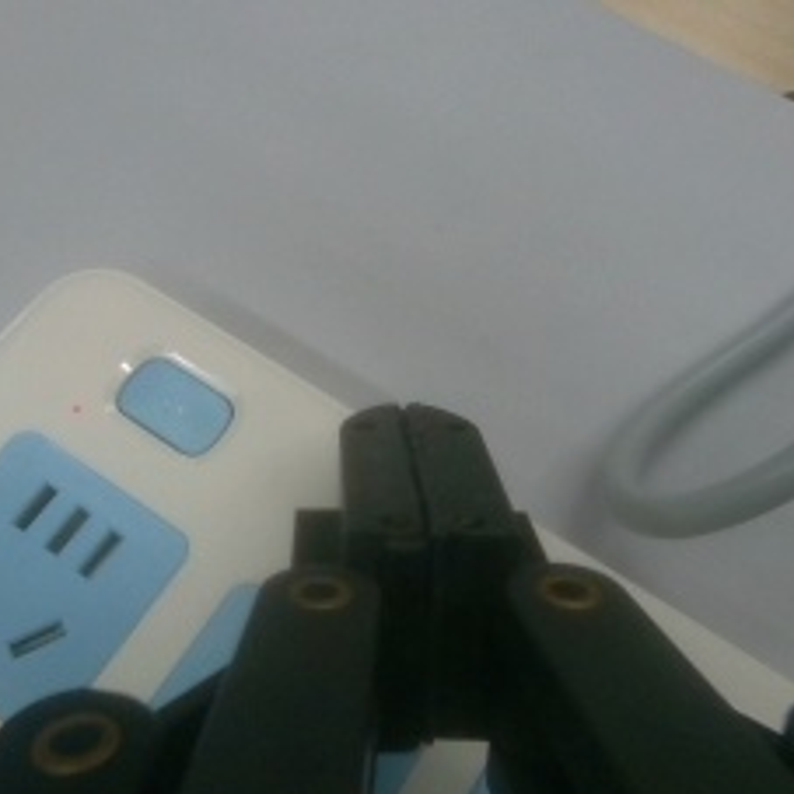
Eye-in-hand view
Ignore everything else; how wide is the small light-blue button?

Roughly 1.1 centimetres

What's the physical length of the small light-blue button?

Roughly 1.8 centimetres

Please report the distance between the lens and the power strip.

Roughly 11.1 centimetres

What distance separates the small light-blue button from the camera?

Roughly 12.1 centimetres

